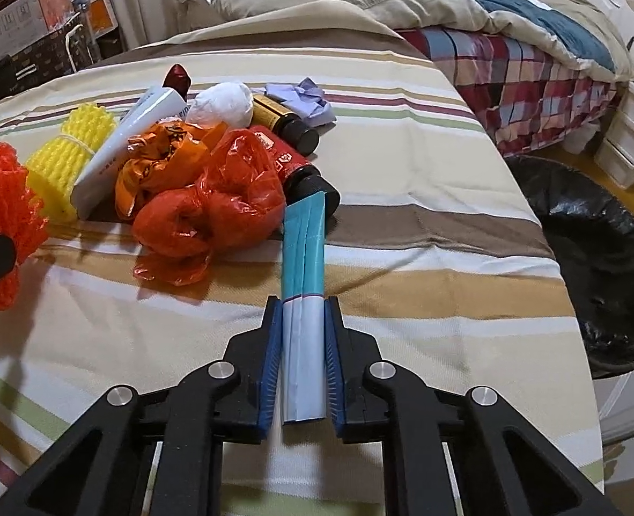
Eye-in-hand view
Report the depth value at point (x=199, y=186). Maybe 5.3 in.
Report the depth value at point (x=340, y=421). Maybe 2.8 in.
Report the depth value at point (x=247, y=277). Maybe 5.7 in.
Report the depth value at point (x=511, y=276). Maybe 5.7 in.
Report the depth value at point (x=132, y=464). Maybe 2.1 in.
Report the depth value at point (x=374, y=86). Maybe 10.0 in.
